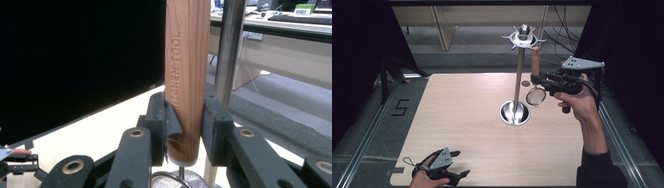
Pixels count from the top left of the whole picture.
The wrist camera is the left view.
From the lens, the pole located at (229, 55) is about 6.5 in away.
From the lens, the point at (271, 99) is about 71.0 in away.
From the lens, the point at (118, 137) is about 20.6 in away.
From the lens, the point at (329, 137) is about 53.6 in away.
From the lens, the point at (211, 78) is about 89.5 in away.
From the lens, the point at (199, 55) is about 3.2 in away.
